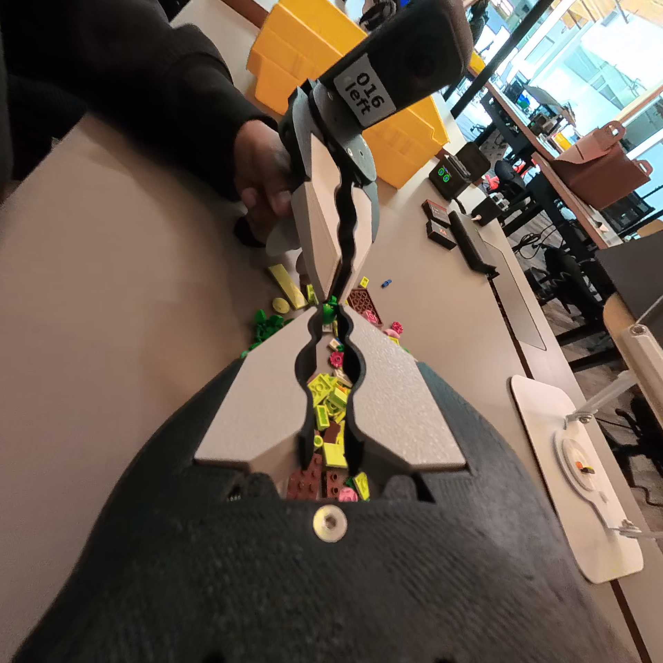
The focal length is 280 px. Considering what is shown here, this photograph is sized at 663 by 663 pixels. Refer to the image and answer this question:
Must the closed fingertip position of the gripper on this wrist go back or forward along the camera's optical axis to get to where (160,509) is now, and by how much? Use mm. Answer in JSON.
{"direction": "back", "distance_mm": 97}

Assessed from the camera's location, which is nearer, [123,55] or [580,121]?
[123,55]

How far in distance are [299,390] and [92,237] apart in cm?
21.0

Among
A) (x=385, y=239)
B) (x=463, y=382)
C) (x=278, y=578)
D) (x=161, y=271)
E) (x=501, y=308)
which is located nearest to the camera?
(x=278, y=578)

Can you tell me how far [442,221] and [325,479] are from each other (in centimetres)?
48.8

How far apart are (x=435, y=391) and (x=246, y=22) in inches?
28.84

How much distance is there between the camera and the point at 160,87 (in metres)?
0.22

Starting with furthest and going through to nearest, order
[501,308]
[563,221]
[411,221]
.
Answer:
[563,221] > [501,308] > [411,221]

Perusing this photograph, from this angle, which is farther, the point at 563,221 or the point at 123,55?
the point at 563,221

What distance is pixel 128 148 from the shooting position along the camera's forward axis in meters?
0.24

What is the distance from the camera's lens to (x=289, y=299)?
0.26 metres

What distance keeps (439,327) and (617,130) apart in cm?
226.4

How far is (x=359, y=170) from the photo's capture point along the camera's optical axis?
0.20m

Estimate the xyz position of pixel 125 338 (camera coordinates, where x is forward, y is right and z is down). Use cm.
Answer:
(17.6, -13.0, 0.4)

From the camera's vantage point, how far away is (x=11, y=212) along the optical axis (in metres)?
0.17

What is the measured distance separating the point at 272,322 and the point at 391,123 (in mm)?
368

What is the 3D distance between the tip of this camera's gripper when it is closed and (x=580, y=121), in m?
6.93

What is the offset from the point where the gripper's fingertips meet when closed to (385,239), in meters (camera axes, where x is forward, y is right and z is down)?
(0.244, 0.077, -0.117)

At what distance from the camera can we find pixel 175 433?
0.230 feet

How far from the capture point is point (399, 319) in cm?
32.8

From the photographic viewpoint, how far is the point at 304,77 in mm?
362

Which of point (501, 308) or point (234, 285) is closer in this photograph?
point (234, 285)

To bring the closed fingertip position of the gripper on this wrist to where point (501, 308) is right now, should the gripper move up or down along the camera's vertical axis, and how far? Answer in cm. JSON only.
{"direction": "up", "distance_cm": 2.7}

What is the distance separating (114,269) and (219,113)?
150 millimetres

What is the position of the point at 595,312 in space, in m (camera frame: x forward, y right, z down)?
(1.715, 1.626, -0.116)

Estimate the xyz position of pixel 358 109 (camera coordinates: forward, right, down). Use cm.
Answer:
(20.5, 2.0, -16.4)

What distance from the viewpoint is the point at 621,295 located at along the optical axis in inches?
12.65
